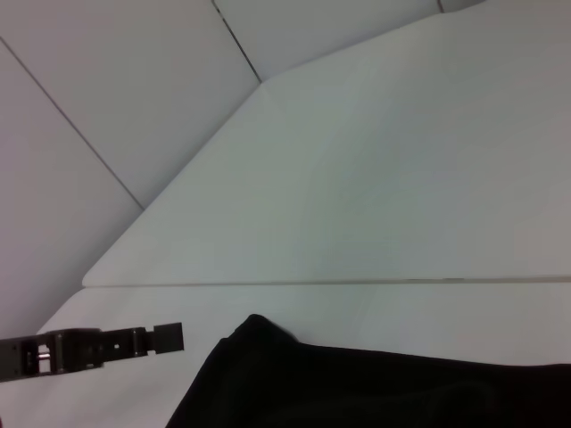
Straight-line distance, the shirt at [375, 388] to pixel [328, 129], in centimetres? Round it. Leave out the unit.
46

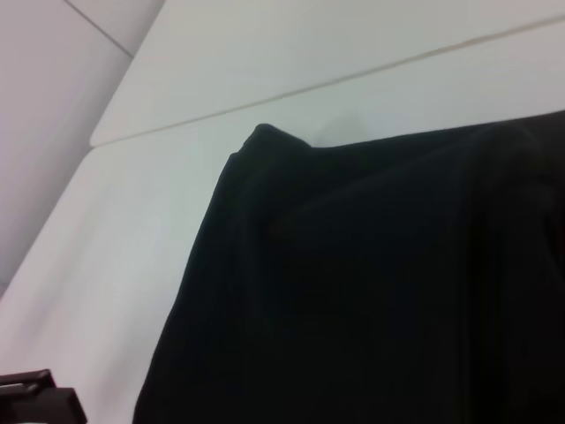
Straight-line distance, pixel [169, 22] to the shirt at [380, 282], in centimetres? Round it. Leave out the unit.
64

